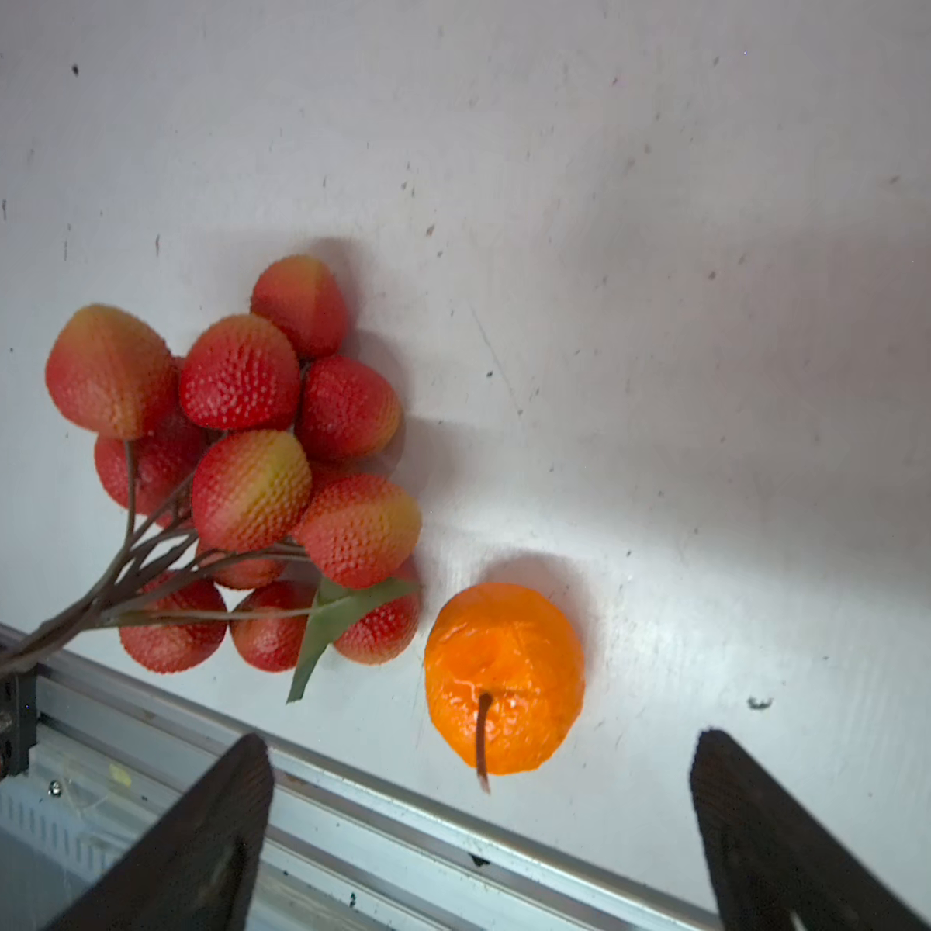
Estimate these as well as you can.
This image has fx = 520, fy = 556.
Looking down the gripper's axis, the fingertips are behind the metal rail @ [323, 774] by 3.8 inches.
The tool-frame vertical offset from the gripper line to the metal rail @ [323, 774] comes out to 5.7 inches down.
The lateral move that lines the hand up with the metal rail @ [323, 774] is 2.7 inches left.
